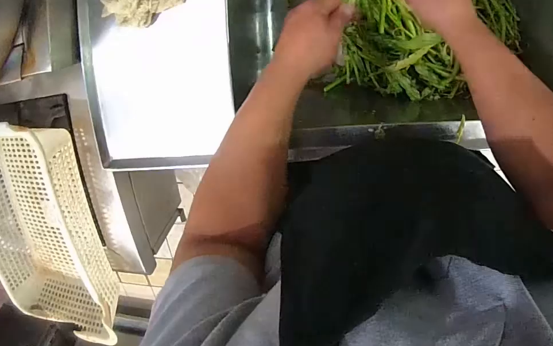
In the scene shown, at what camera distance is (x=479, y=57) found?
318 mm

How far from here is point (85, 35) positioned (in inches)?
17.64

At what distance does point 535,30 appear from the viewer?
0.453 metres

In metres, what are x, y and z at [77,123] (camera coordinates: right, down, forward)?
(-0.359, -0.076, 0.552)

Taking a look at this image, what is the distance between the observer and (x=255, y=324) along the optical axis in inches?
8.24

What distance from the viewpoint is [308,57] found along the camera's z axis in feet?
1.204

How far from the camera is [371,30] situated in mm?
582

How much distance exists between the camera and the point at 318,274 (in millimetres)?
229

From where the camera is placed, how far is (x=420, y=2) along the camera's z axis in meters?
0.351

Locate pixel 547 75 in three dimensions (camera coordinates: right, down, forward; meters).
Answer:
(0.436, -0.158, 0.436)

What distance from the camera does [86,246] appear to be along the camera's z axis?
0.540 m
